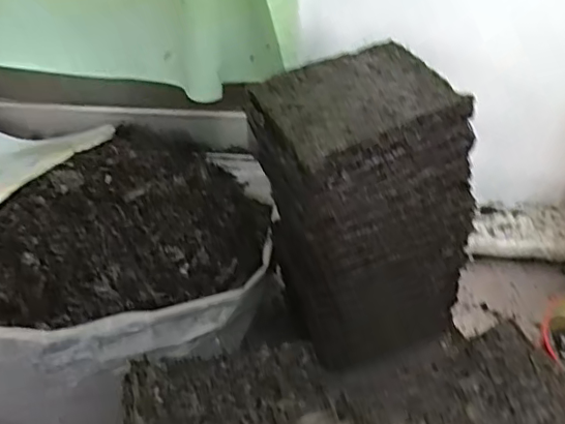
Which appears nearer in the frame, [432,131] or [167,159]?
[432,131]

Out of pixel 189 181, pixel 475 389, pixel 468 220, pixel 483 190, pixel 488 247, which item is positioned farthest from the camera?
pixel 483 190

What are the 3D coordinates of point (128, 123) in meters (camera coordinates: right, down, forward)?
(-0.290, -0.167, 1.119)

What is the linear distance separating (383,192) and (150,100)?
1.807 ft

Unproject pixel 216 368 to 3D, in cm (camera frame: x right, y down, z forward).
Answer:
(-7.0, 16.7, 62.9)

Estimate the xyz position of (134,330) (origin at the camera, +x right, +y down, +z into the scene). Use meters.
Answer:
(-0.177, 0.141, 0.707)

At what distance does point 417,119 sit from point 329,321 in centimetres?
28.6

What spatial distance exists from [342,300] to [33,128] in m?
0.76

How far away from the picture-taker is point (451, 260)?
30.56 inches

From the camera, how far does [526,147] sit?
1.03m

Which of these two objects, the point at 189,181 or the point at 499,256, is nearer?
the point at 189,181

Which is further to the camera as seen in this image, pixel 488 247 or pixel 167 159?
pixel 488 247

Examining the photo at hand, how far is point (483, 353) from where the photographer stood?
588mm

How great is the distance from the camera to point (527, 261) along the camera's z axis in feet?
3.32

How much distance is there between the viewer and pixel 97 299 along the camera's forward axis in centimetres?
72.4

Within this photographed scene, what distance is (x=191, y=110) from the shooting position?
1065 millimetres

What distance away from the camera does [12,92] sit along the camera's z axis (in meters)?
1.07

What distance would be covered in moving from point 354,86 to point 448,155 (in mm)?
132

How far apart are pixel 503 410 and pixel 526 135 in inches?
24.02

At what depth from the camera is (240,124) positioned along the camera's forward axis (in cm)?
109.0

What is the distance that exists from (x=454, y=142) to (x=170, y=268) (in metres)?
0.40

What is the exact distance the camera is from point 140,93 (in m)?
1.02

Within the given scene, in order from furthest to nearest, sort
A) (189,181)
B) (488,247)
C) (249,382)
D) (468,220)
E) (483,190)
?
(483,190) > (488,247) > (189,181) > (468,220) > (249,382)
